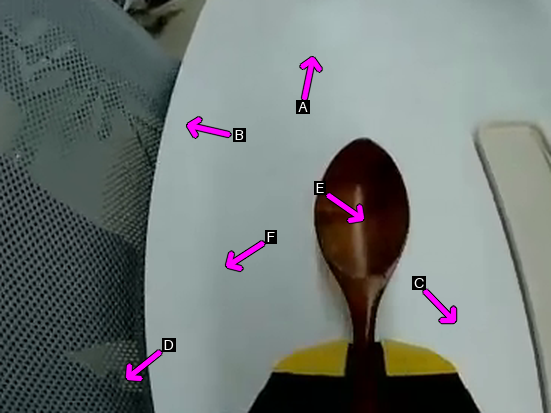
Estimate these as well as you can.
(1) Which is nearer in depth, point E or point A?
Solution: Point E is the nearer one.
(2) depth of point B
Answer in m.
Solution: Its depth is about 0.226 m.
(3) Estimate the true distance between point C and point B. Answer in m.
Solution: About 0.212 m.
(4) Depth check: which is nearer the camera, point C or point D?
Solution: The nearer one is point C.
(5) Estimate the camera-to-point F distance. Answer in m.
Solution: Around 0.176 m.
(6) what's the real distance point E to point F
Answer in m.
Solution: Roughly 0.082 m in a straight line.
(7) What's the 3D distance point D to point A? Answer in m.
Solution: I get 0.262 m.
